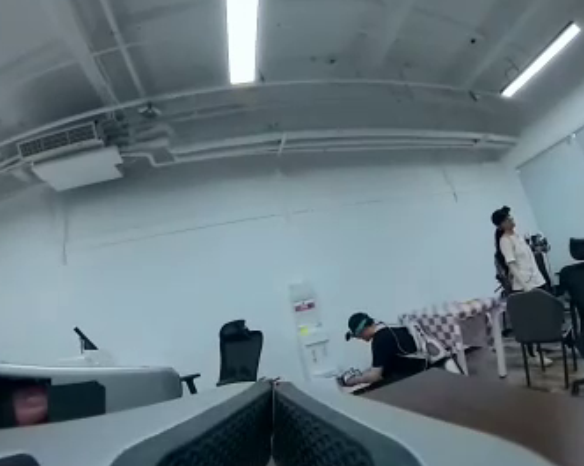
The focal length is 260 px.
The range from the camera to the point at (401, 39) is 2.70 meters.
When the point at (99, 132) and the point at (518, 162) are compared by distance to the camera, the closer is the point at (99, 132).
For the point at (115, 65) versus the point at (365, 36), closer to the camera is the point at (115, 65).
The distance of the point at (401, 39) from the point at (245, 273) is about 3.24 meters.
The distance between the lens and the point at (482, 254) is 3.15 meters.
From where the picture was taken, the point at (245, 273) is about 2.65 meters away.
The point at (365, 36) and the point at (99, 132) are 2.95 meters apart.
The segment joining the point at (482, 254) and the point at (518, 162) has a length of 1.69 meters.
